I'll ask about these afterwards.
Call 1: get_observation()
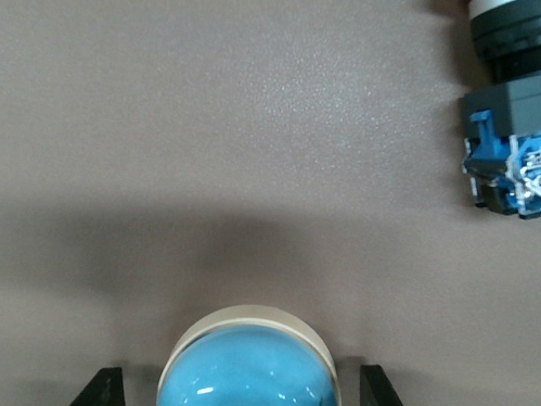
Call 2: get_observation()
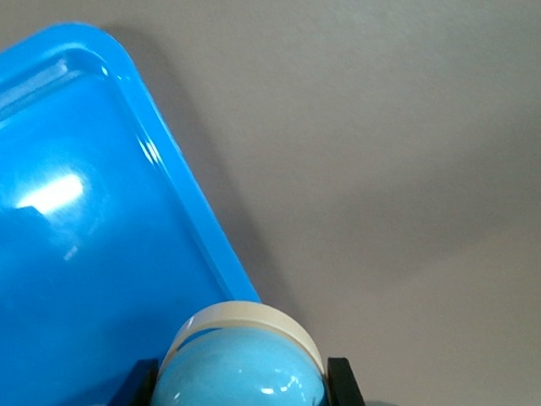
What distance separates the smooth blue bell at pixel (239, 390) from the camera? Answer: About 117 millimetres from the camera.
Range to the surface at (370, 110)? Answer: 283 millimetres.
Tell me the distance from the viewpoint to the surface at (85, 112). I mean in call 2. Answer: 273 millimetres, roughly.
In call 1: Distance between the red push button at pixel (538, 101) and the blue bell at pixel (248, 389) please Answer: approx 113 millimetres
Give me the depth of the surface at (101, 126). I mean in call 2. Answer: I'd estimate 275 millimetres.
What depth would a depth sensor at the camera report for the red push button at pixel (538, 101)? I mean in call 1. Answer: 115 millimetres or so.
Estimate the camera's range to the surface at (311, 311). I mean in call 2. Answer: Depth: 304 millimetres.
